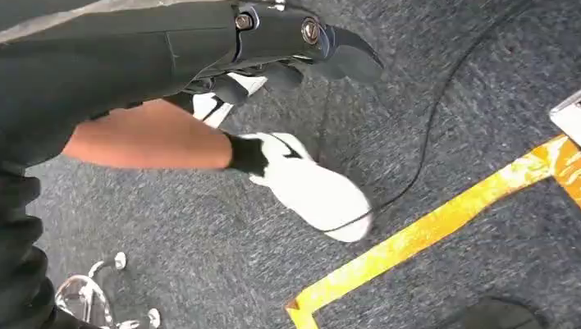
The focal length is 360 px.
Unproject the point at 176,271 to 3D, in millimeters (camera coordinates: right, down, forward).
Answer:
(-277, 260, 855)

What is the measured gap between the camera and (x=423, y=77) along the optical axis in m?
0.622

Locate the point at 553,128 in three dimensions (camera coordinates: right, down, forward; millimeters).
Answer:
(374, -51, 521)

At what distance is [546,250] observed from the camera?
19.86 inches

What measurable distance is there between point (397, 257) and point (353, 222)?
9.1 centimetres

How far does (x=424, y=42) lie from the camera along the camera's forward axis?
24.77 inches

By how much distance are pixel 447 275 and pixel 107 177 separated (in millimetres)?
943

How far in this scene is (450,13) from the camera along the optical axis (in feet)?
2.013

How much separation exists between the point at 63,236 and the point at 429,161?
3.744ft

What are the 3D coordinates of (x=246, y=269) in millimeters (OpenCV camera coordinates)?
(-94, 222, 752)

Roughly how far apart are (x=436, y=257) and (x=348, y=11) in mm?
488

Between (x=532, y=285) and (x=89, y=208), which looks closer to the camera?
(x=532, y=285)

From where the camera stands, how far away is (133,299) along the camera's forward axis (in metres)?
0.921

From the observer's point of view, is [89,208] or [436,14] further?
[89,208]

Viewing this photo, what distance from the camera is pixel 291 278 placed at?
2.280 feet

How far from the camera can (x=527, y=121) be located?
53.7 centimetres

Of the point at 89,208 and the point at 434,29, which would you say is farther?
the point at 89,208

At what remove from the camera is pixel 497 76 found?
565mm

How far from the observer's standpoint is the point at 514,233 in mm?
525

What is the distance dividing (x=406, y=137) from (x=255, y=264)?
0.392m

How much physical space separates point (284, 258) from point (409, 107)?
370mm
